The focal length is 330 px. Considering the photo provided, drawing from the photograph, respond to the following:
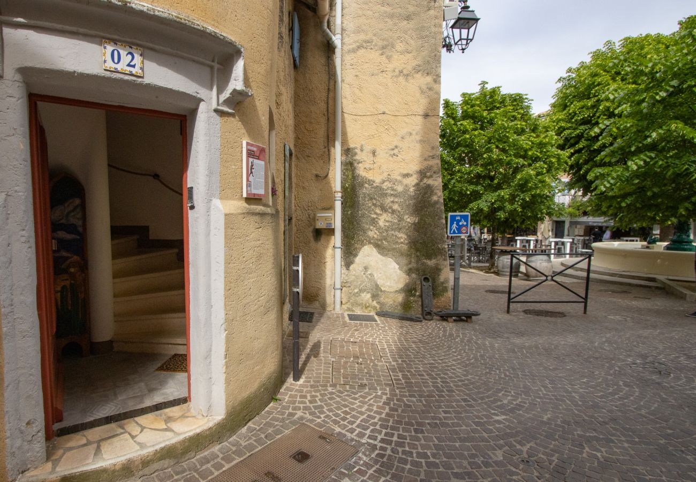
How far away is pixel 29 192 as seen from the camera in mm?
2139

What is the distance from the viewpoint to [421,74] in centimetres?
678

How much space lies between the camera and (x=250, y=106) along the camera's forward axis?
3.04 meters

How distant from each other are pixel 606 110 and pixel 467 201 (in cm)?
762

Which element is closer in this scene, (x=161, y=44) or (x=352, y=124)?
(x=161, y=44)

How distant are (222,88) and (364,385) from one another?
341 cm

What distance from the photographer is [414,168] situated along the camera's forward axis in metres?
6.84

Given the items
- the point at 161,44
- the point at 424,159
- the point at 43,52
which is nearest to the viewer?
the point at 43,52

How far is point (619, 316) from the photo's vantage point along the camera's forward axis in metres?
7.39

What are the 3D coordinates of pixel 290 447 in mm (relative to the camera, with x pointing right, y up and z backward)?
(-478, -1733, -2805)

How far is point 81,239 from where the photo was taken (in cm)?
397

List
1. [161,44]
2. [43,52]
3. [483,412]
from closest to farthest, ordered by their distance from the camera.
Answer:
1. [43,52]
2. [161,44]
3. [483,412]

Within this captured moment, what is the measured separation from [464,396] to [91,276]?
4.62 m

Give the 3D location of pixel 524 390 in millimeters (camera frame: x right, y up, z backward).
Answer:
(2092, -1769, -3959)

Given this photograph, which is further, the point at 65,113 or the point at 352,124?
the point at 352,124

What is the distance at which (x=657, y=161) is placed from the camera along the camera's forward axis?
8344mm

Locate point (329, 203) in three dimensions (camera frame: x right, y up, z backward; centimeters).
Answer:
(-38, 78, -694)

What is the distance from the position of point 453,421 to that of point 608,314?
6.40 meters

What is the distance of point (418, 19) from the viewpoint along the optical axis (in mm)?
6727

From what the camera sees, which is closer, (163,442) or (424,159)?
(163,442)

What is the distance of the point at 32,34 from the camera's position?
6.70 feet

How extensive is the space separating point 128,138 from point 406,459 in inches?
228

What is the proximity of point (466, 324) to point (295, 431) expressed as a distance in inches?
176
